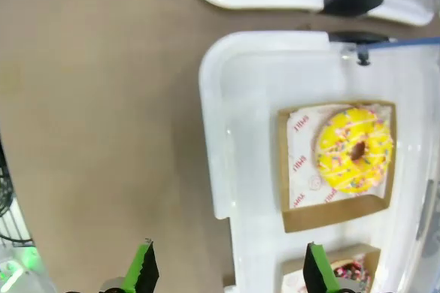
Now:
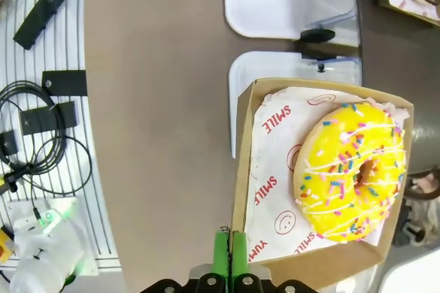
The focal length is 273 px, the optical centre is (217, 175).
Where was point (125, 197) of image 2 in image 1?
[72, 268]
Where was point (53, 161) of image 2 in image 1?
[4, 203]
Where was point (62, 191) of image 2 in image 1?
[20, 238]
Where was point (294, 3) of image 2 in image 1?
out of view
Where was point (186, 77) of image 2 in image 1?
[132, 87]
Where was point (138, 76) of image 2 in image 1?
[58, 95]
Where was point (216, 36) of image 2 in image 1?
[177, 12]
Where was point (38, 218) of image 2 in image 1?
out of view
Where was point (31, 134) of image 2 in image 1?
out of view
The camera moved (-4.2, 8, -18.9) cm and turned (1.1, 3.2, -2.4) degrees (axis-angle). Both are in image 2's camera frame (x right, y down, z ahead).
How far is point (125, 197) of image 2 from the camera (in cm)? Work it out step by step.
Same point in image 1: (72, 268)
Lens distortion: too large to triangulate
Depth ≈ 48.5 cm
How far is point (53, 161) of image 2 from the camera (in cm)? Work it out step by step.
Same point in image 1: (4, 203)
Lens distortion: too large to triangulate
Depth ≈ 57.1 cm
